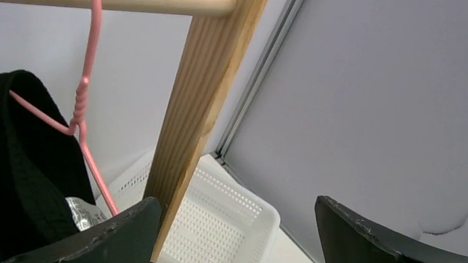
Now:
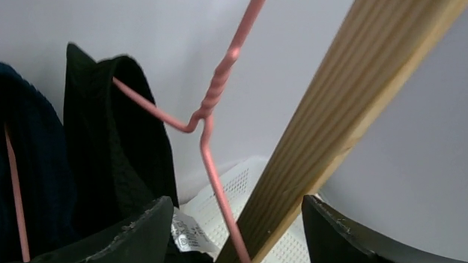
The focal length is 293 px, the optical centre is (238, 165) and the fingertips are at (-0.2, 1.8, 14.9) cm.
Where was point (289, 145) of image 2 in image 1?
[167, 134]
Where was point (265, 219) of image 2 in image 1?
[162, 196]
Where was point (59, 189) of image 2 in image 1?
out of view
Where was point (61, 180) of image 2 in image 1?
out of view
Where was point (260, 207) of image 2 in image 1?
[156, 188]
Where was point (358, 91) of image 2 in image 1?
[203, 89]
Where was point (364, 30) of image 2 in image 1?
[199, 47]
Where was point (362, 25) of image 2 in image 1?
[197, 44]
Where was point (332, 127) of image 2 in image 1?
[193, 116]
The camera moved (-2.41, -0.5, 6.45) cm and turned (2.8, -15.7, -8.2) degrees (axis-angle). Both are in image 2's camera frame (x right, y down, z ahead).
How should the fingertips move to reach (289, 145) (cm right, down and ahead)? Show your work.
Match in image 1: (167, 134)
Lens distortion: small
Without the rotation = (167, 134) rotated by (-2.8, 15.7, 8.2) degrees = (252, 145)
Shift in x = 252 − 289 = -37 px
Pixels from centre = 252 − 238 = 14 px
Depth = (focal length × move right − pixels from centre × move ahead) / shift = (293 × (-2.41) − 14 × 6.45) / (-37) = (-706.13 − 90.3) / (-37) = -796.43 / (-37) = 21.5 cm
Right of the camera = (x − centre x) × depth / focal length = (289 − 238) × 21.5 / 293 = 3.7 cm
Down from the camera = (y − centre y) × depth / focal length = (145 − 165) × 21.5 / 293 = -1.5 cm
Offset = (right, down, depth) − fingertips = (3.7, -1.5, 21.5) − (-0.2, 1.8, 14.9) = (3.9, -3.3, 6.6) cm
Between the fingers? no
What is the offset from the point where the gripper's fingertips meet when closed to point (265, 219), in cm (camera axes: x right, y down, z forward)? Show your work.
Match in image 1: (162, 196)
Lens distortion: small
Without the rotation = (162, 196) rotated by (-2.8, 15.7, 8.2) degrees = (239, 204)
Shift in x = 239 − 265 = -26 px
Pixels from centre = 239 − 238 = 1 px
Depth = (focal length × move right − pixels from centre × move ahead) / shift = (293 × (-2.41) − 1 × 6.45) / (-26) = (-706.13 − 6.45) / (-26) = -712.58 / (-26) = 27.4 cm
Right of the camera = (x − centre x) × depth / focal length = (265 − 238) × 27.4 / 293 = 2.5 cm
Down from the camera = (y − centre y) × depth / focal length = (219 − 165) × 27.4 / 293 = 5.0 cm
Offset = (right, down, depth) − fingertips = (2.5, 5.0, 27.4) − (-0.2, 1.8, 14.9) = (2.7, 3.2, 12.5) cm
Between the fingers? no
